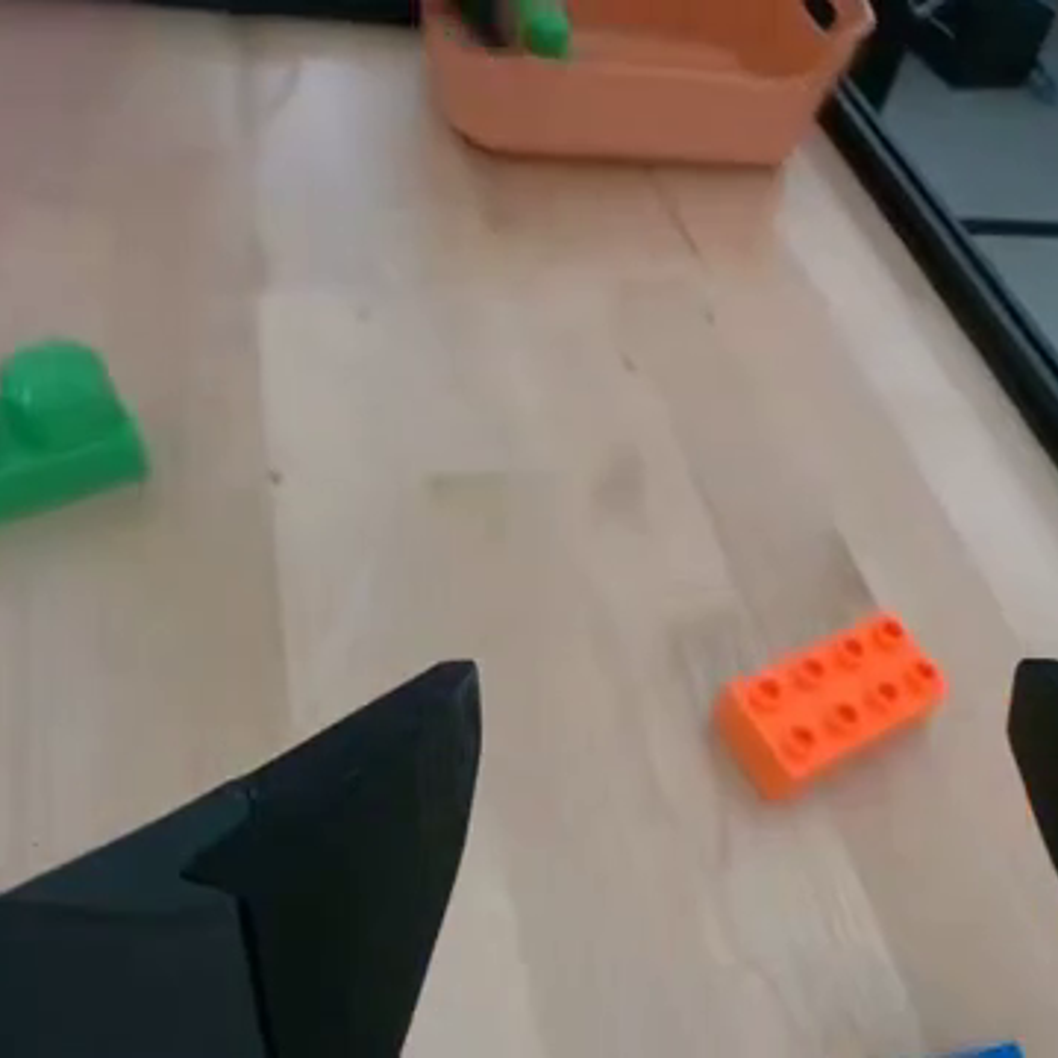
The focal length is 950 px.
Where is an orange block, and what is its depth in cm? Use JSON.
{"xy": [856, 689], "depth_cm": 27.1}
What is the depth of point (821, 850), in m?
0.258
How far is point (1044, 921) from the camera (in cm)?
26.0
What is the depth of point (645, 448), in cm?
33.6
